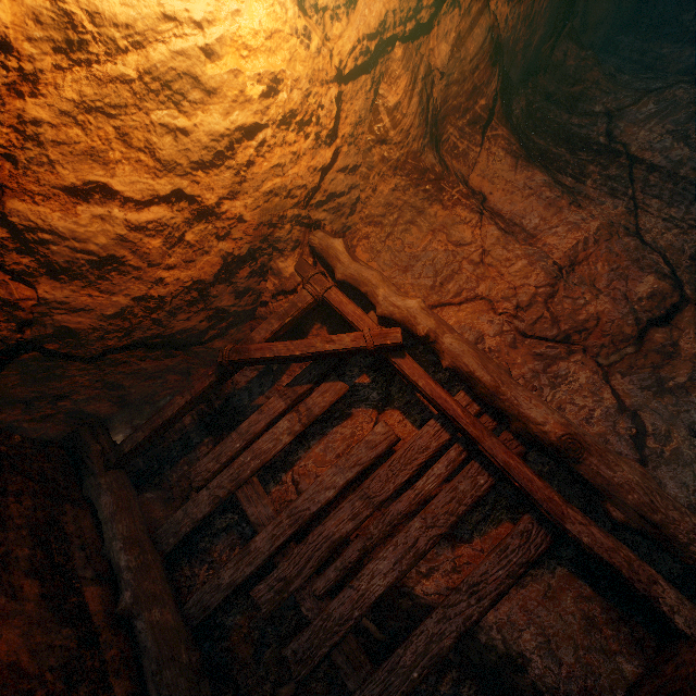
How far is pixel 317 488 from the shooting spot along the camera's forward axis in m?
3.17

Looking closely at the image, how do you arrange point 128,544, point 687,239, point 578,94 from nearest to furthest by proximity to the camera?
point 128,544 → point 687,239 → point 578,94

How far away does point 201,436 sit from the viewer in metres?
4.32

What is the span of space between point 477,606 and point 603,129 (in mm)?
5910

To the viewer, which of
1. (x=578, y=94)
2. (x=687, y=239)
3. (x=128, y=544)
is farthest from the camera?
(x=578, y=94)

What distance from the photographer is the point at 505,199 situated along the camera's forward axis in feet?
14.6

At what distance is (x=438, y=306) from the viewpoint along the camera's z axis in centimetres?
415

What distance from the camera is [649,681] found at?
6.73 ft

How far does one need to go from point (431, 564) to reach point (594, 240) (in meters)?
3.83

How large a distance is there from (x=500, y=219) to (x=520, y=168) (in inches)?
28.4

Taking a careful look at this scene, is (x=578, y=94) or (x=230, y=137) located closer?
(x=230, y=137)

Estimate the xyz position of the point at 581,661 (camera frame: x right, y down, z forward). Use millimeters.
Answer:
(1500, 2018, 2238)

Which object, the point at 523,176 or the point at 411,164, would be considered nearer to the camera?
the point at 411,164

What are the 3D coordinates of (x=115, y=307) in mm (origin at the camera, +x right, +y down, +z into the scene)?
(-2116, -372, 3172)

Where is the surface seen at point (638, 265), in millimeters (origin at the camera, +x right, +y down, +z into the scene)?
(3207, -905, 3836)

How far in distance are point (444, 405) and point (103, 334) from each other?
3.21 m

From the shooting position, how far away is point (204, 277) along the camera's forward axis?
11.9 feet

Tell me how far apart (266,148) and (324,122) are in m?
0.70

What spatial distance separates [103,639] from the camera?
2.71m

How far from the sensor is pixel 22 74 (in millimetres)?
1962

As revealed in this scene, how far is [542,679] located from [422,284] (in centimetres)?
361

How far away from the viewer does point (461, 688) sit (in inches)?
110

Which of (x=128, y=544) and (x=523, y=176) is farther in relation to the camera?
(x=523, y=176)
